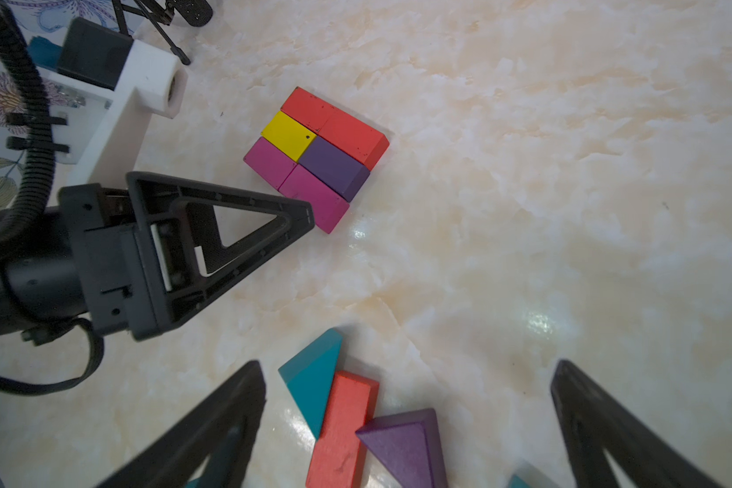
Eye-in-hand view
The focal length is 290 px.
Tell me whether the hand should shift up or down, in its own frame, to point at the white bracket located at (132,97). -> Up.
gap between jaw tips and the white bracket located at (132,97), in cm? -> Roughly 18.8 centimetres.
